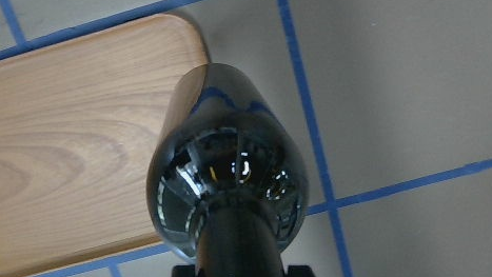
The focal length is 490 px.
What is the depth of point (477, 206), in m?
0.505
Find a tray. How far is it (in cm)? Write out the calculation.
Location: (28, 147)
Opposite edges: (37, 51), (98, 257)
Size in the image = √((98 − 37)² + (257 − 51)²) = 215 px
Physical size ≈ 22.4 cm
Depth = focal length × physical size / size in the image = 490 × 22.4 / 215 = 51.1 cm
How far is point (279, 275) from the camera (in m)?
0.148
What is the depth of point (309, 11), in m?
0.445
